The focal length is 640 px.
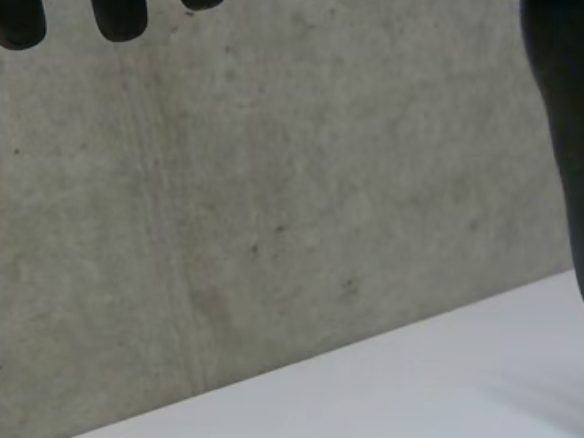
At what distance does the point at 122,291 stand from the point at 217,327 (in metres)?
0.122

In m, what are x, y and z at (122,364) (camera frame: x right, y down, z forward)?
(-0.190, 0.163, 0.690)

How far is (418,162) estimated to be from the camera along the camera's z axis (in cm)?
82.8

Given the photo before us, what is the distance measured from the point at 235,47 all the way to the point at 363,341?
392 millimetres

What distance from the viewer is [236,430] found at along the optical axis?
2.058 ft

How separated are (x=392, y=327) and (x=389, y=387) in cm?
17.4

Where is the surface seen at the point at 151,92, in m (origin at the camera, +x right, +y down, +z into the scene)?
(-0.152, -0.136, 0.675)

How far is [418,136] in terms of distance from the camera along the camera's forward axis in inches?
32.43

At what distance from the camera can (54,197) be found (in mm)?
642

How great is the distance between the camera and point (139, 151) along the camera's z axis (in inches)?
26.60

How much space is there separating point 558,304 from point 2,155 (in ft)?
2.223

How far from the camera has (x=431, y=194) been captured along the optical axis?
84.0cm

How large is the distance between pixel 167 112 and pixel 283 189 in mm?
165

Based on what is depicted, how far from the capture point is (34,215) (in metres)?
0.635

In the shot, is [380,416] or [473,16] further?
[473,16]

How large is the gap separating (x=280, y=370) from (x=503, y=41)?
513 millimetres

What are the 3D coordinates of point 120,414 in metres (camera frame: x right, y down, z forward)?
(-0.194, 0.222, 0.695)

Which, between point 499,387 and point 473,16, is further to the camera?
point 473,16

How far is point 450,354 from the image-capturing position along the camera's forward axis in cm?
73.0

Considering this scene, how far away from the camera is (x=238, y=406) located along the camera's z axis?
0.682 m
